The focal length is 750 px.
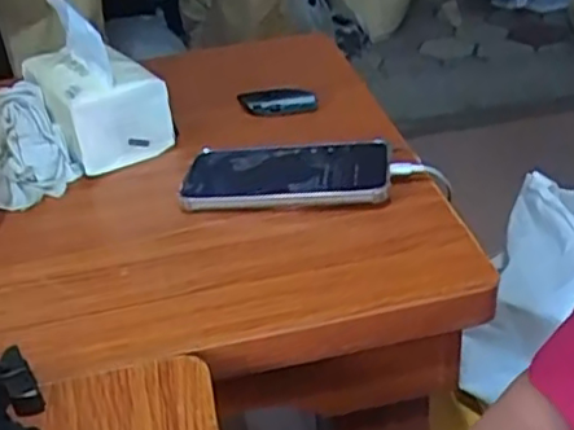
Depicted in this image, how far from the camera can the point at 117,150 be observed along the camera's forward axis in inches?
25.66

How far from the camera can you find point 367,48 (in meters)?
2.158

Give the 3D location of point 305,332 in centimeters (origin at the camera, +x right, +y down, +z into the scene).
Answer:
(1.2, 7.5, 48.0)

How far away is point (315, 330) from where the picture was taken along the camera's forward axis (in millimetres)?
481

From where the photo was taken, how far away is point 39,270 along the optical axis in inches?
21.60

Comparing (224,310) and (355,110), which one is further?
(355,110)

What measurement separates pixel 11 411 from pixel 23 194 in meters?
0.251

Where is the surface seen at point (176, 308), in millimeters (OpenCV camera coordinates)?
(-73, 63, 499)

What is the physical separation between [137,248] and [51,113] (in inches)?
6.96

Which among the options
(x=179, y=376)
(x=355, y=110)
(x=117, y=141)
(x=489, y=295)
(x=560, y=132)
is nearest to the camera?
(x=179, y=376)

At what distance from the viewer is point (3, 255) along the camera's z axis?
564 mm

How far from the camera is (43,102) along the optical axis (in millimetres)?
659

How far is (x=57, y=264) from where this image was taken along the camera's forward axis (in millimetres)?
553

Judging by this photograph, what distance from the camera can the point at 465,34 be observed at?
221.1 centimetres

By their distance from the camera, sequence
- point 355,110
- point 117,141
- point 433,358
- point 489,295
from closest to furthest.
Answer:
point 489,295, point 433,358, point 117,141, point 355,110

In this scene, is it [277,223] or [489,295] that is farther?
[277,223]

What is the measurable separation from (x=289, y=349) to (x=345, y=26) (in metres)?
1.727

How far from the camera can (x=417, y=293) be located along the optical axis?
0.488 meters

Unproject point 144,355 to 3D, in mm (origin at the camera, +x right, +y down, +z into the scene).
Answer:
(-89, 88, 468)

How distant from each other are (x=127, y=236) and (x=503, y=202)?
1.353 metres

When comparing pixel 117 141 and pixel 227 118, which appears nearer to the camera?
pixel 117 141

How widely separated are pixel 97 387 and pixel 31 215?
0.216 meters

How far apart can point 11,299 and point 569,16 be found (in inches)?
80.46
